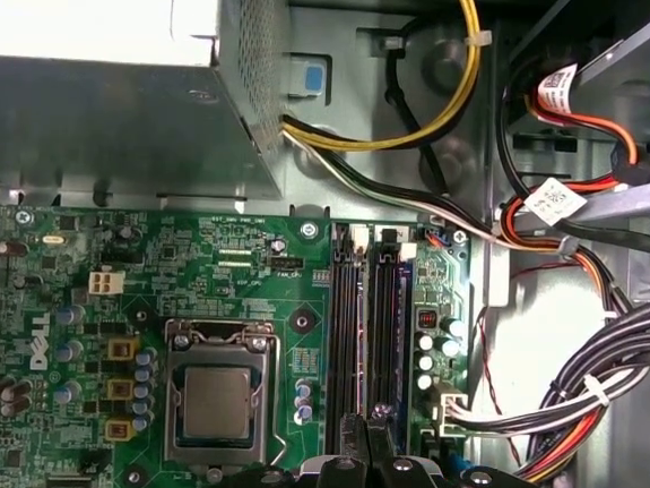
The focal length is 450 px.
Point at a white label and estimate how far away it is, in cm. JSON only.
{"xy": [554, 200], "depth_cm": 14.6}
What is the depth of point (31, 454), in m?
0.206
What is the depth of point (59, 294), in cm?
20.8
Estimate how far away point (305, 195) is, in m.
0.225
